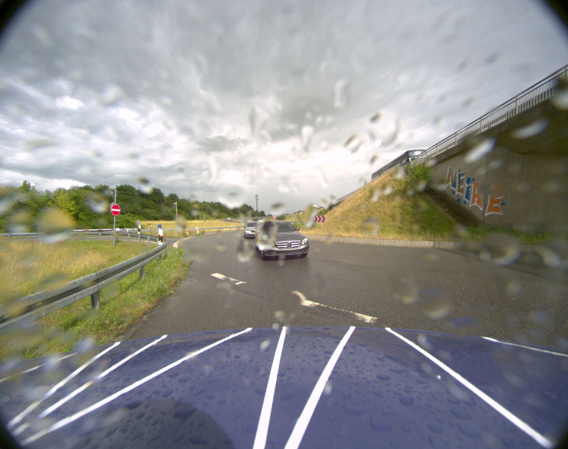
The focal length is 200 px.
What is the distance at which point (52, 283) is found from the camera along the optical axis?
5847mm

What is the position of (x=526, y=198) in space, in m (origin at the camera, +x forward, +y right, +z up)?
(12.11, 14.77, 1.55)

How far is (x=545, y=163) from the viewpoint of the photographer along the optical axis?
11908mm

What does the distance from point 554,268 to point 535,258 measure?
142 centimetres

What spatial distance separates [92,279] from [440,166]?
75.4 ft

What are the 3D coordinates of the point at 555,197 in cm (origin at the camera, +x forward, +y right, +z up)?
(1188, 1622, 157)

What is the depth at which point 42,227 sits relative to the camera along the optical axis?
3004cm

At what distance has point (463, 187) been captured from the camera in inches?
561

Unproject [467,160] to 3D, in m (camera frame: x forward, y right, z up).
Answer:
(13.78, 12.68, 4.42)

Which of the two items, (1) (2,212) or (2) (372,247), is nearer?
(2) (372,247)

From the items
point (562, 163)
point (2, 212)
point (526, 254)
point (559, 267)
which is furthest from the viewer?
point (2, 212)

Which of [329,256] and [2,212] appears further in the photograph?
[2,212]

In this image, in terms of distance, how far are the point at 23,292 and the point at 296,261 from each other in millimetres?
7846

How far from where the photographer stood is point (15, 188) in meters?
31.0

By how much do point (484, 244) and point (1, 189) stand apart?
55294mm

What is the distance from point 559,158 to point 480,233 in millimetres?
7457

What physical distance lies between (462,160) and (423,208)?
14.1 ft

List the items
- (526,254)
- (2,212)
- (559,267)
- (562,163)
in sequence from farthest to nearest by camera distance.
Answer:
(2,212) > (562,163) > (526,254) > (559,267)

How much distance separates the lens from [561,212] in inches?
467

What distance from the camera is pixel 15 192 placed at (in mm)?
31260

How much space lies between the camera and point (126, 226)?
38622 millimetres

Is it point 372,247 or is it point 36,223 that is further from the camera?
point 36,223

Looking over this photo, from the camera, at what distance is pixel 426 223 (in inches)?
526
